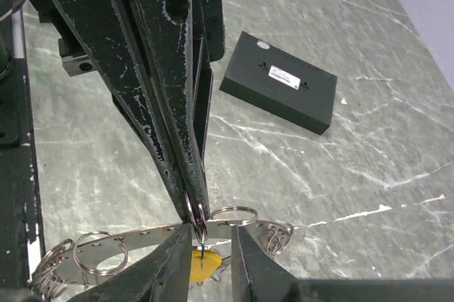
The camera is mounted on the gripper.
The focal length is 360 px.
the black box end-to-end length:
0.157 metres.
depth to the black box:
0.487 metres.
